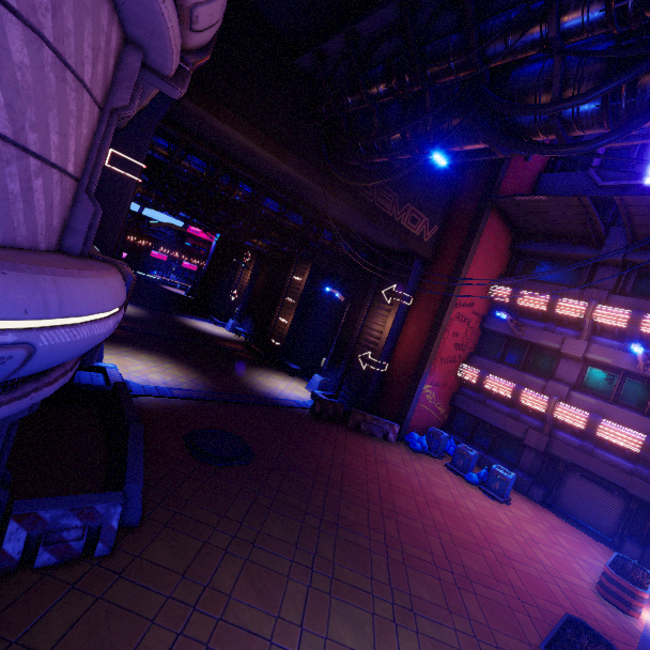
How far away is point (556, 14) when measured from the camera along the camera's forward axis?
19.3 ft

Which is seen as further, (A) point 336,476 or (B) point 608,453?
(B) point 608,453

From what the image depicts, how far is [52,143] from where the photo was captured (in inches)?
150

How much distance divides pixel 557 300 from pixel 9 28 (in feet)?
62.9

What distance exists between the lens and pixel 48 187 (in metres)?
3.99

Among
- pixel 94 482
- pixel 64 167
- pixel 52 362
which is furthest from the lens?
pixel 94 482

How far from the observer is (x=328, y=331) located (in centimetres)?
2269

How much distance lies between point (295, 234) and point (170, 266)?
4742 centimetres

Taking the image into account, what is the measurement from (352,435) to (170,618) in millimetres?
11034

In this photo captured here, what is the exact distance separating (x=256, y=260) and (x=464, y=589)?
90.7 ft

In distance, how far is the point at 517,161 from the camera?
17.1m

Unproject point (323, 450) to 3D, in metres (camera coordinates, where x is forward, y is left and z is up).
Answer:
(13.02, 0.06, -4.76)

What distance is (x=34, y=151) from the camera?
11.8ft

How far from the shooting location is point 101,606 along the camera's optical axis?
5100 mm

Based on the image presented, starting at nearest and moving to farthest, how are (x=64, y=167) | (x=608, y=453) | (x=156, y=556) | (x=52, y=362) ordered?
(x=52, y=362), (x=64, y=167), (x=156, y=556), (x=608, y=453)

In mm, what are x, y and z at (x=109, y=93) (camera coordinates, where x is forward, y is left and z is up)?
(4668, 2915, 3138)

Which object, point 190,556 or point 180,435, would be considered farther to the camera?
point 180,435

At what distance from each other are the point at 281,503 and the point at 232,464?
1.89 m

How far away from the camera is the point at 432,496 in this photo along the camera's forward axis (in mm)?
12440

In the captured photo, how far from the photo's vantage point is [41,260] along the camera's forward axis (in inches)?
142

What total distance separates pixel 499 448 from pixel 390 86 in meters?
17.2

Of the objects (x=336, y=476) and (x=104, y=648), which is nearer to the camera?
(x=104, y=648)

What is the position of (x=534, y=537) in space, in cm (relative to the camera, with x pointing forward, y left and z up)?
(1211, -745, -756)
